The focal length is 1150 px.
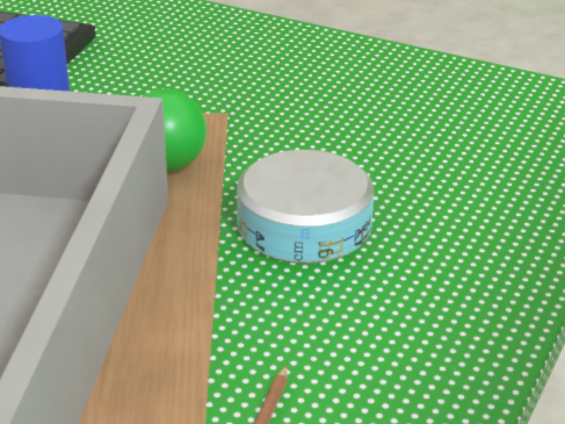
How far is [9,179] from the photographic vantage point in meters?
0.75

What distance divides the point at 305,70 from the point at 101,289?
1.198ft

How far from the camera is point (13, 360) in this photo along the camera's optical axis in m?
0.51

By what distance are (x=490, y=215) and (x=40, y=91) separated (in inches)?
11.71

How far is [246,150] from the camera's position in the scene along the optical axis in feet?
2.67

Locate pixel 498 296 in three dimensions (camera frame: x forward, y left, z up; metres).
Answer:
(0.676, -0.127, -0.050)

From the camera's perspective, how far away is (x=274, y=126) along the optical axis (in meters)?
0.84

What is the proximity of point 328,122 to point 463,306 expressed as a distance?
227 mm

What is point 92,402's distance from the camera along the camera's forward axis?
596 millimetres

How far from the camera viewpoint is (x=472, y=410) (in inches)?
23.48

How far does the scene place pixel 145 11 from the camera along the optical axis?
100.9 cm

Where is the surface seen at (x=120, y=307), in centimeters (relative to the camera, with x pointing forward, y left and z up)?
(64.9, 9.2, -5.4)

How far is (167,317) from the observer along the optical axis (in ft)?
2.15
